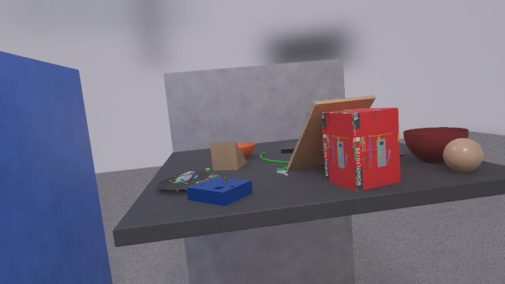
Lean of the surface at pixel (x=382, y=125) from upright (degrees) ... 0
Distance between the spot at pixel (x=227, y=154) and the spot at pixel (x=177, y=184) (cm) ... 17
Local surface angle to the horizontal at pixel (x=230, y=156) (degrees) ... 90
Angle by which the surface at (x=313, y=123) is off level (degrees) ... 47
